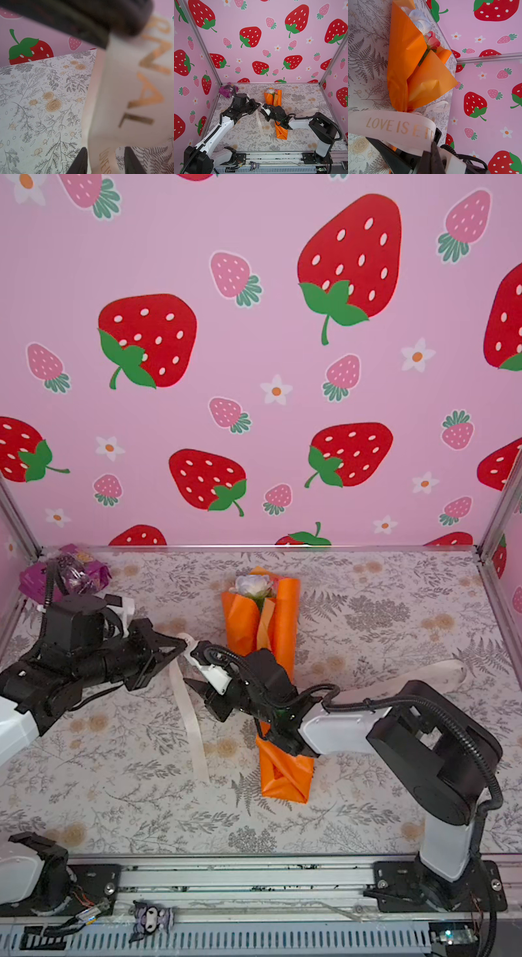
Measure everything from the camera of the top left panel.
Checking: how far is point [6, 143] from my camera right now, in centimetres? A rough figure will do. Digits only. 25
Camera distance of point [54, 65], in centimetres? A rough figure will do. Digits only. 45
From the viewpoint of this shot, is point [139, 151] under 30 centimeters away? Yes.
If I'm looking through this camera, how far away is point [84, 58], in centimetres? A rough figure will do. Digits only. 49
If I'm looking through this camera, how far away is point [38, 162], in centimetres? A rough figure will do. Digits only. 22
Is point [3, 36] nearer than 30 centimeters to the camera or not? No.
Roughly how far is point [3, 36] from point [38, 162] in the actual scene, in centimetres? A rough figure will do. Digits only. 44
